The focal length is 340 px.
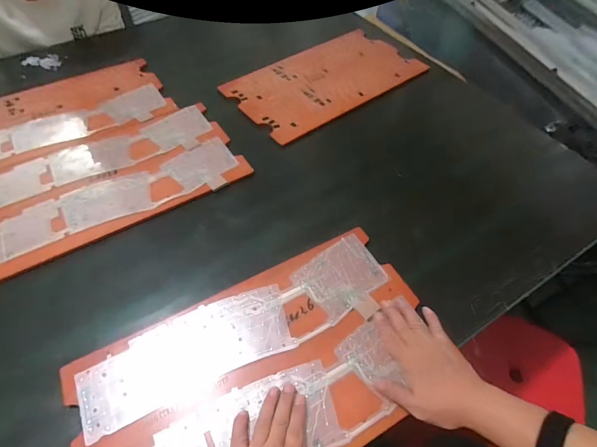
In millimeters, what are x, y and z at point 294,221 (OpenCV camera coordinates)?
(-6, -3, 601)

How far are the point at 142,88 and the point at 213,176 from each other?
0.34 metres

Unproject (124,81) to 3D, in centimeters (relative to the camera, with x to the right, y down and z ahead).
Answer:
(-40.6, -33.1, 80.6)

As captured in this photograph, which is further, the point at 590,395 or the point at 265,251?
the point at 590,395

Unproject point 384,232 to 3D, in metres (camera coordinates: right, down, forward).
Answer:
(0.146, 0.015, 0.588)

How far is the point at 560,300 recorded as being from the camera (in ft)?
3.65

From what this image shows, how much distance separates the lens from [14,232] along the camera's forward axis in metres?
0.56

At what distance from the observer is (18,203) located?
0.60 metres

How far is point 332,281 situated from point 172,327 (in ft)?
0.77

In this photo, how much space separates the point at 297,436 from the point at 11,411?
344mm

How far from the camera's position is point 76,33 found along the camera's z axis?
93.1 centimetres

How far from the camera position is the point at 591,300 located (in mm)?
1059

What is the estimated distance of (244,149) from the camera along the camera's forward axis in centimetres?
68.4

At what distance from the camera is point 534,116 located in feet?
2.72

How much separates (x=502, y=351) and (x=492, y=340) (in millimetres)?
29

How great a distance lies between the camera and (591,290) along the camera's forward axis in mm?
1055

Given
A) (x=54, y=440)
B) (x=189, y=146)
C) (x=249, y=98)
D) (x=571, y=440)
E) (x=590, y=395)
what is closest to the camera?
(x=571, y=440)

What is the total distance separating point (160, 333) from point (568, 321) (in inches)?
48.68

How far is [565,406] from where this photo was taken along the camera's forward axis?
67.6 centimetres

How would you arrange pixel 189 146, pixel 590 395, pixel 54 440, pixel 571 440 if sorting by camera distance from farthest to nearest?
1. pixel 590 395
2. pixel 189 146
3. pixel 54 440
4. pixel 571 440

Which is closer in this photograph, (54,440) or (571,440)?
(571,440)

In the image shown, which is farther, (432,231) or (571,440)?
(432,231)

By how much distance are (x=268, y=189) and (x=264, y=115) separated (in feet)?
0.70
